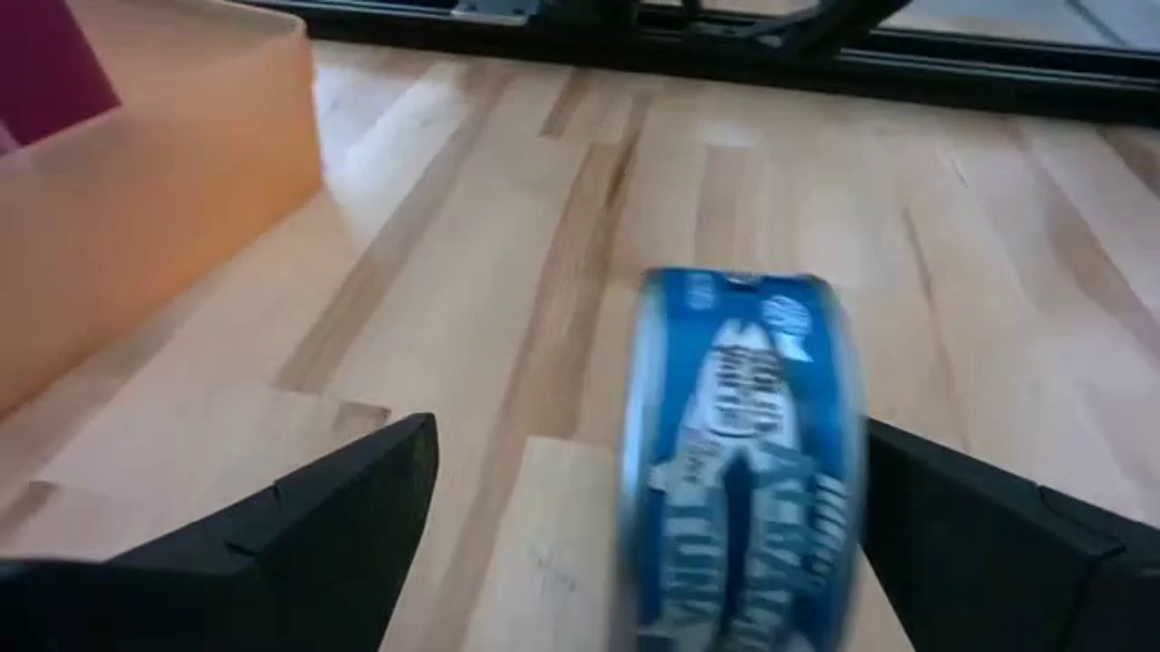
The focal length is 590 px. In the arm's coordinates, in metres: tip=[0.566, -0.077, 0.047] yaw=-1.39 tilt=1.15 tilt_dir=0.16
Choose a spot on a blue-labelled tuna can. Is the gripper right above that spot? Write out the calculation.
Blue-labelled tuna can: at (744, 451)
Spot straight below the gripper: (639, 433)
Gap right in the picture: about 0.011 m
Gap up in the picture: about -0.018 m
Picture right, in the arm's axes = (cos(yaw), sin(yaw)) = (cos(-1.39), sin(-1.39)) = (0.180, -0.984)
Picture up, in the arm's axes = (-sin(yaw), cos(yaw)) = (0.984, 0.180)
Move = gap right * picture right + gap up * picture up = 0.011 * (0.180, -0.984) + (-0.018) * (0.984, 0.180) = (-0.016, -0.014) m
New position = tip + move = (0.566, -0.077) + (-0.016, -0.014) = (0.550, -0.091) m
Distance to move = sqrt((-0.016)^2 + (-0.014)^2) = 0.021 m
Lined up (within 0.02 m)? 0.021 >= 0.02, so no
